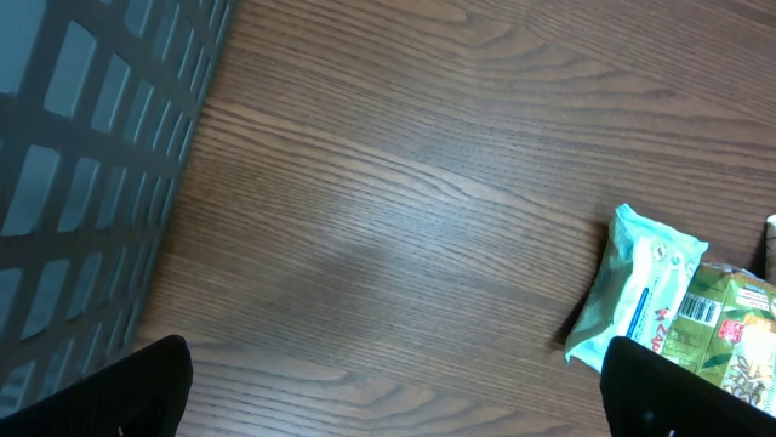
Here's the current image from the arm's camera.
Q1. Need the left-right offset of the green packet at (720, 340) wrt the fingertips. Roughly is fine. Tell me briefly.
A1. Should be 25 centimetres right.

Q2. If you want to line up with the teal packet at (652, 254), is it a left or a right move? Tell me briefly.
A2. Easy: right.

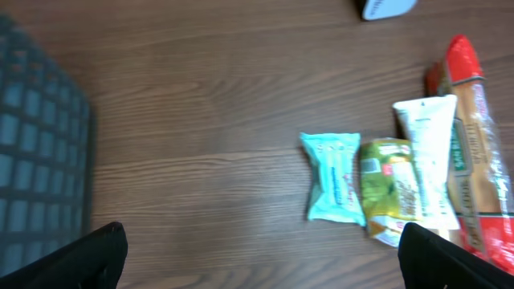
Q3. Need the left-right offset of the long packet at (479, 181) wrt the fingertips. Roughly is fine. Tell me briefly.
A3. Should be 28 centimetres right.

Q4. If you want to line up with the green packet at (389, 189), is it a left or a right move? Tell me briefly.
A4. Easy: right.

